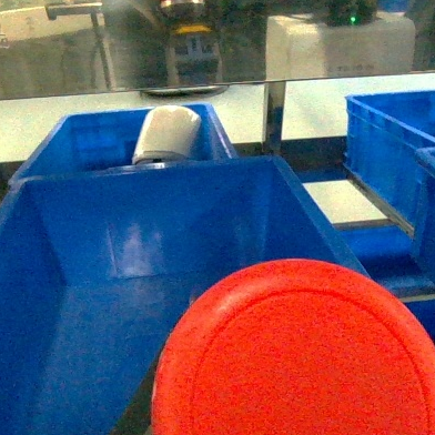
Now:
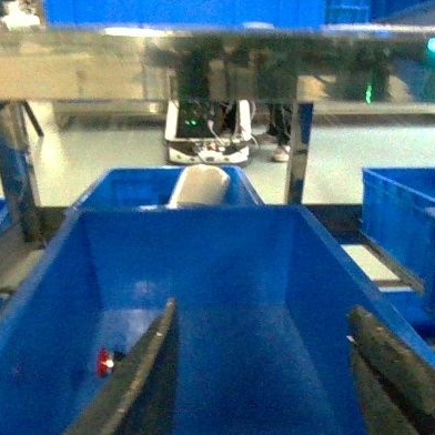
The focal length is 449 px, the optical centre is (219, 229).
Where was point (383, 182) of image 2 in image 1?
[369, 113]
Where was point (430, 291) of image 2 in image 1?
[420, 237]
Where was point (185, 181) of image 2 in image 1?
[151, 127]
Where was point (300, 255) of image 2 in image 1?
[278, 213]
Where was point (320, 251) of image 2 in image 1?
[297, 212]
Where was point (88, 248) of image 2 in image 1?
[40, 220]
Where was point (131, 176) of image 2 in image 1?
[92, 122]
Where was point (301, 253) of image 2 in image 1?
[279, 211]
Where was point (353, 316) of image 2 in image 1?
on the gripper
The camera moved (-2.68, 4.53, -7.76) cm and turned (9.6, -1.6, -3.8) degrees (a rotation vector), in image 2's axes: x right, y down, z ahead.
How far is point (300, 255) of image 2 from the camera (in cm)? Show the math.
Same point in image 1: (278, 213)
Lens distortion: small
Without the rotation = (278, 213) rotated by (-9.6, 1.6, 3.8) degrees = (290, 293)
Shift in y = 293 - 255 = 38 px
Pixels from centre = 293 - 229 = 64 px
Depth = (focal length · move down - pixels from centre · move ahead) / shift = (449 · 4.53 - 64 · (-7.76)) / 38 = (2033.97 - (-496.64)) / 38 = 2530.61 / 38 = 66.6 cm
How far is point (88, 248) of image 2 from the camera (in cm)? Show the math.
Same point in image 1: (40, 220)
Lens distortion: small
Without the rotation = (40, 220) rotated by (-9.6, 1.6, 3.8) degrees = (51, 284)
Shift in x = 51 - 88 = -37 px
Pixels from centre = 51 - 219 = -168 px
Depth = (focal length · move right - pixels from centre · move ahead) / shift = (449 · (-2.68) - (-168) · (-7.76)) / (-37) = (-1203.32 - 1303.68) / (-37) = -2507 / (-37) = 67.8 cm
